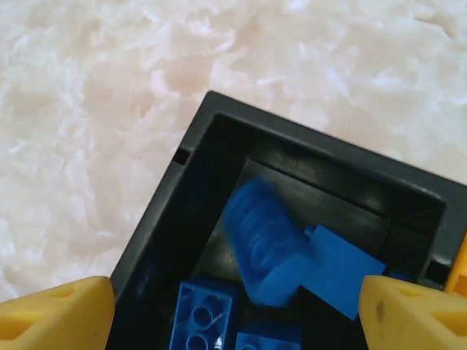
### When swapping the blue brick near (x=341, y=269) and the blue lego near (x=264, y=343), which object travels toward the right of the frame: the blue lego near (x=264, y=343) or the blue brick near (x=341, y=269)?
The blue lego.

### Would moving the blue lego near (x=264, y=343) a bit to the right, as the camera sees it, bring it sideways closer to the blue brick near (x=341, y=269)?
Yes.

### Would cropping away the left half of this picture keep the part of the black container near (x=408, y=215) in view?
Yes.

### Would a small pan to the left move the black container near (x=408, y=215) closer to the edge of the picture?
Yes.

